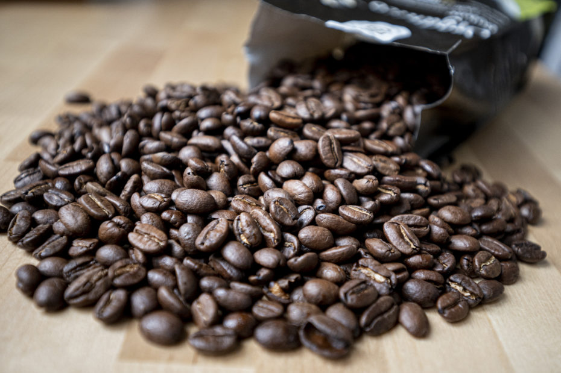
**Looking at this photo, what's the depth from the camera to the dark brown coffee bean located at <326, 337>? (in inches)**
5.2 in

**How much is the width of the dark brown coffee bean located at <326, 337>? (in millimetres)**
8 mm

